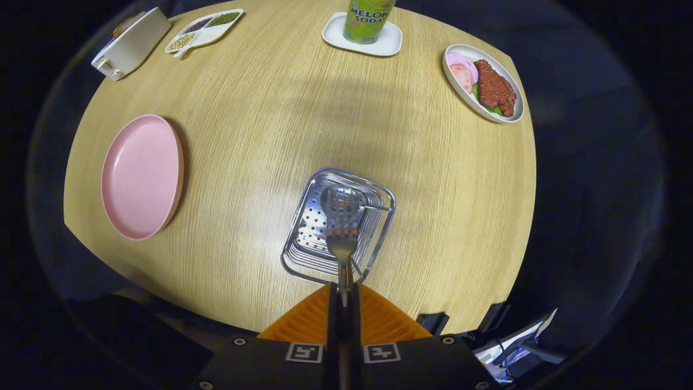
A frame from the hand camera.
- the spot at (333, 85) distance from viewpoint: 0.282 meters
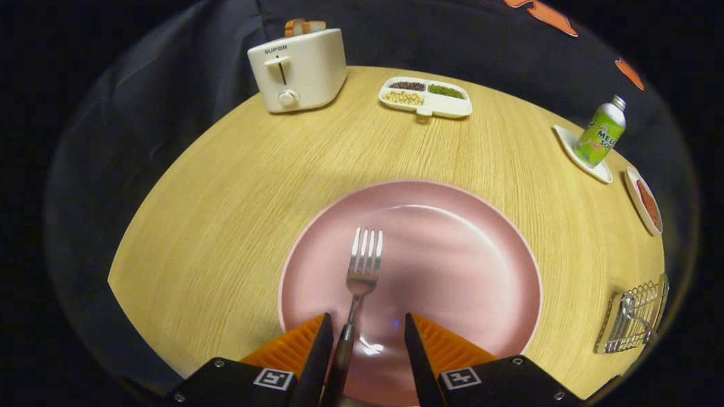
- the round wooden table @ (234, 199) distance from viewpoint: 0.249 meters
